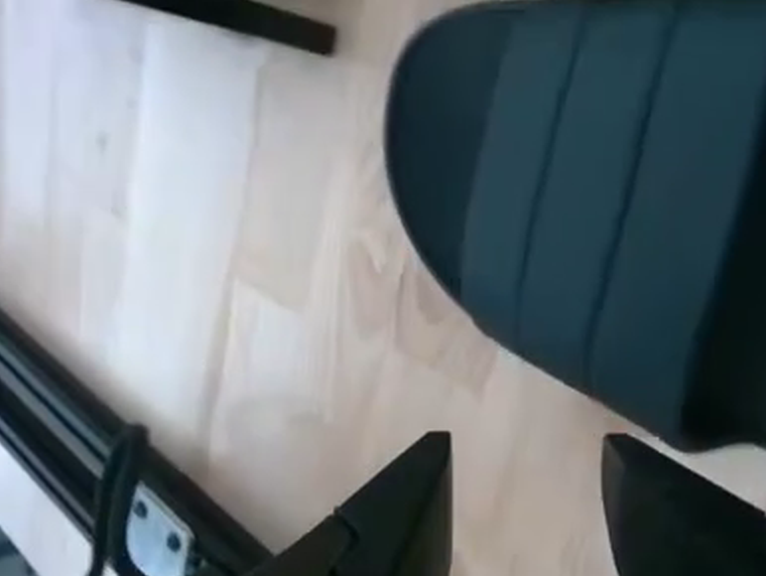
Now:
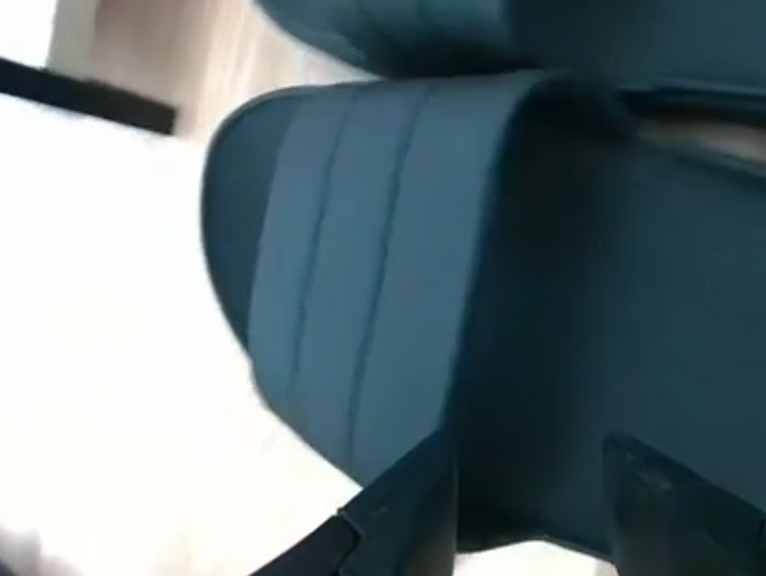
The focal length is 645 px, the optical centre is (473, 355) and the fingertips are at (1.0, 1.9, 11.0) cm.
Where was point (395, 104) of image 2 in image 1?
[648, 16]
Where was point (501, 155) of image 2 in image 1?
out of view
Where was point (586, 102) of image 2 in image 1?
out of view
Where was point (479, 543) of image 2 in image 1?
[706, 446]
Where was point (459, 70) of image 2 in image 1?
out of view
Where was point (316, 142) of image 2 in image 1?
[548, 60]
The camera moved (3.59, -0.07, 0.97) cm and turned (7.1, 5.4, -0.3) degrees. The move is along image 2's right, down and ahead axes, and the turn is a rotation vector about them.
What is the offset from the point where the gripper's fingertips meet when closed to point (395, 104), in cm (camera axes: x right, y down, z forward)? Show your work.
Same point in image 1: (648, 16)
Lens distortion: small
Without the rotation = (648, 16) rotated by (-7.1, -5.4, 0.3) degrees = (578, 118)
Disparity in x = 578 - 395 = 183 px
Pixels from centre = 578 - 473 = 105 px
Depth = (focal length * move right - pixels from centre * move ahead) / disparity = (645 * 3.59 - 105 * 0.97) / 183 = (2315.55 - 101.85) / 183 = 2213.7 / 183 = 12.1 cm
Right of the camera = (x - centre x) * depth / focal length = (395 - 473) * 12.1 / 645 = -1.5 cm
Down from the camera = (y - centre y) * depth / focal length = (104 - 355) * 12.1 / 645 = -4.7 cm
From the fingertips = (right, down, depth) - fingertips = (-1.5, -4.7, 12.1) - (1.0, 1.9, 11.0) = (-2.5, -6.6, 1.1) cm
Would the fingertips close on that exact spot? no
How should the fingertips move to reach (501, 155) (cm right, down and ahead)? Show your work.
Same point in image 1: out of view, so can't triangulate
Depth by eye ≈ 10.5 cm
Right of the camera = (x - centre x) * depth / focal length = (501 - 473) * 10.5 / 645 = 0.5 cm
Down from the camera = (y - centre y) * depth / focal length = (155 - 355) * 10.5 / 645 = -3.3 cm
From the fingertips = (right, down, depth) - fingertips = (0.5, -3.3, 10.5) - (1.0, 1.9, 11.0) = (-0.5, -5.2, -0.5) cm
Would the fingertips close on that exact spot? no
